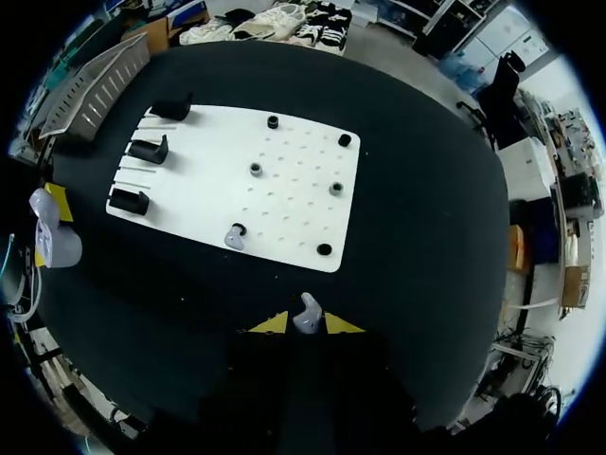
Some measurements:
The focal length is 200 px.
<question>How much greater is the camera distance to point <442, 209> than to point <240, 160>?</question>
<answer>In this image, point <442, 209> is behind point <240, 160> by roughly 40 mm.</answer>
<question>From the camera's point of view, which is nearer: point <453, 342> or point <140, 197>?</question>
<answer>Between point <453, 342> and point <140, 197>, the one that comes first in depth is point <140, 197>.</answer>
<question>Tell me which of point <436, 246> and point <253, 279> is more distant from the lens.</question>
<answer>Out of point <436, 246> and point <253, 279>, the one further from the camera is point <436, 246>.</answer>
<question>Give me the depth of point <359, 203>.</question>
<answer>Point <359, 203> has a depth from the camera of 207 mm.</answer>
